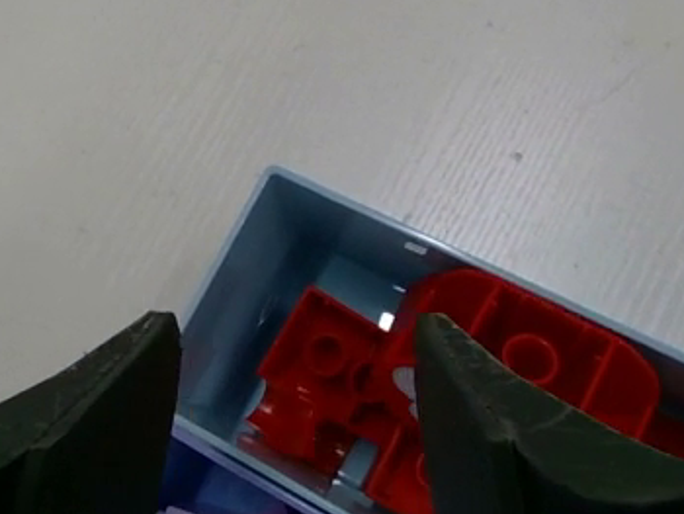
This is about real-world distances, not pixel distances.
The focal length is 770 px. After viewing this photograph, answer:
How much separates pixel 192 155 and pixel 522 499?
251 mm

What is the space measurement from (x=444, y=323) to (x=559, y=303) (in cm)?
6.3

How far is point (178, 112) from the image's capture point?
0.30 meters

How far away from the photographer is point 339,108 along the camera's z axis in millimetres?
294

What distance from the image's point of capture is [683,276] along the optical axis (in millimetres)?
259

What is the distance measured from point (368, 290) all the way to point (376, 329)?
35 mm

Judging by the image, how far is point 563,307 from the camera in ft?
0.61

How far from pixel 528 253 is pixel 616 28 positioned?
9.4 cm

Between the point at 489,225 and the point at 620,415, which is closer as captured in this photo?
the point at 620,415

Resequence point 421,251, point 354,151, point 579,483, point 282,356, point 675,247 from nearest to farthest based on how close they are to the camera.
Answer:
1. point 579,483
2. point 421,251
3. point 282,356
4. point 675,247
5. point 354,151

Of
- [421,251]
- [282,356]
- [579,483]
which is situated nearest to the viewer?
[579,483]

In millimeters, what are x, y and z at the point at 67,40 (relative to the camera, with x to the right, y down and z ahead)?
(-117, -93, 321)

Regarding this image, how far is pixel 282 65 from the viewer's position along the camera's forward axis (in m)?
0.30

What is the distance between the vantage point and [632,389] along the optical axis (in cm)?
18.2

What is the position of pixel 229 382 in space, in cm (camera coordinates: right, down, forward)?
(-3.6, 3.9, 24.2)

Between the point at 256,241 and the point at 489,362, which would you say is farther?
the point at 256,241

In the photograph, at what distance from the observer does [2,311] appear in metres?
0.29

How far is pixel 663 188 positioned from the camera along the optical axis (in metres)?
0.27

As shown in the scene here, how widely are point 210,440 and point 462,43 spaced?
0.593ft

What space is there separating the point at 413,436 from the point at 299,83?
0.15 meters

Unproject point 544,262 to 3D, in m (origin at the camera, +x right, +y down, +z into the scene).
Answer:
(0.070, 0.002, 0.267)

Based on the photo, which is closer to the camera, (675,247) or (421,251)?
(421,251)

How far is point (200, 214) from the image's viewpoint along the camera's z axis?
0.953 ft
